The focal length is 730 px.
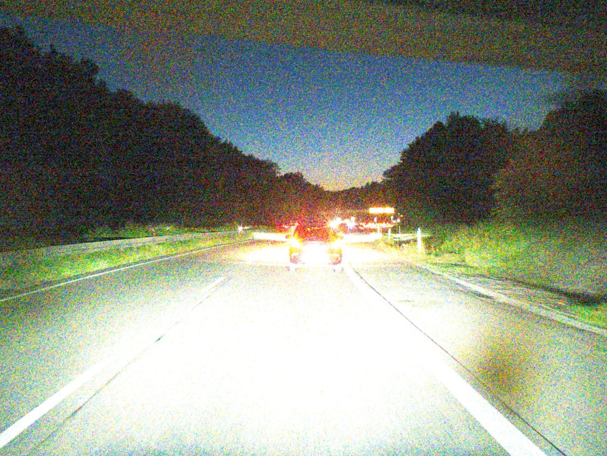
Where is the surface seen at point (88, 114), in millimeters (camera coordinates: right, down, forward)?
(-20542, -10357, 69909)

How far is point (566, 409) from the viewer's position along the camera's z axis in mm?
6226

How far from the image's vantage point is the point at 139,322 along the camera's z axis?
11.0 m

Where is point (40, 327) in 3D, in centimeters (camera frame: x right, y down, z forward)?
(-375, 135, 1046)

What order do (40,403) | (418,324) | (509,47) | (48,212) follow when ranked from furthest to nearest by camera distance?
(48,212), (509,47), (418,324), (40,403)

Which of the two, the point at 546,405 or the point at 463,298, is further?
the point at 463,298

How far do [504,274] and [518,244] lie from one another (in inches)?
144

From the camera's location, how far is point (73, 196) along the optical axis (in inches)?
2941

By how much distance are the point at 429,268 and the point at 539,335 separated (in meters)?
15.7

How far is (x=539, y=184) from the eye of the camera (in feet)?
93.4

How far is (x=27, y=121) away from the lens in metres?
64.3

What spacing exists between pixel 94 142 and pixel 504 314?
6242 cm

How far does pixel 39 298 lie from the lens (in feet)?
47.2

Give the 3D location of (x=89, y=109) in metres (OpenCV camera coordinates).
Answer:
(-20.43, -10.78, 69.75)

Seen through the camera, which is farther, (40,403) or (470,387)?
(470,387)

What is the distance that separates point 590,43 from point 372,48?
17.2ft

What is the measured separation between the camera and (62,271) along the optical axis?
19.5 metres

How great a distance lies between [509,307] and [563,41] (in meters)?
6.76

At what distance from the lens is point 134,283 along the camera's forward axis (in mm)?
17960

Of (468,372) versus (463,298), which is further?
(463,298)

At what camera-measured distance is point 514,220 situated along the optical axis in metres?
29.6

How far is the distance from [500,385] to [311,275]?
1450cm

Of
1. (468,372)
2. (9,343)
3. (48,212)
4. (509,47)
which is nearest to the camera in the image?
(468,372)
